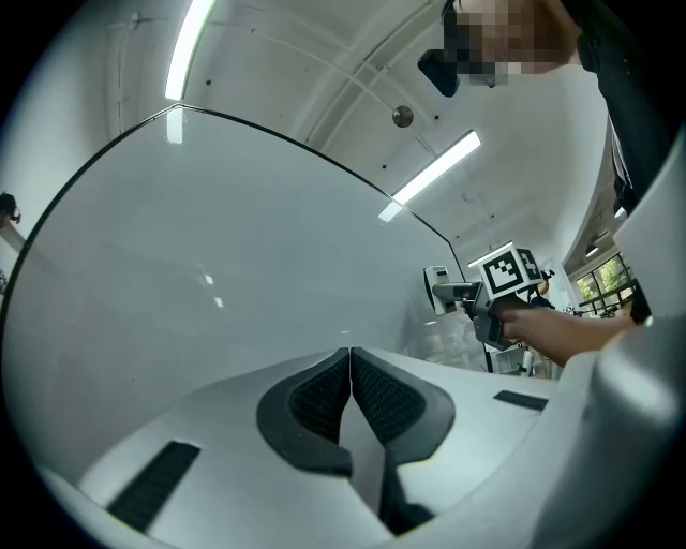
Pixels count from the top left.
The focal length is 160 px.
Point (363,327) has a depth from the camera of 0.26 m.
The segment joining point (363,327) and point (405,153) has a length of 2.80 m.
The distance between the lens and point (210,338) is 0.13 m.
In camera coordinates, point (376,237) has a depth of 0.40 m.
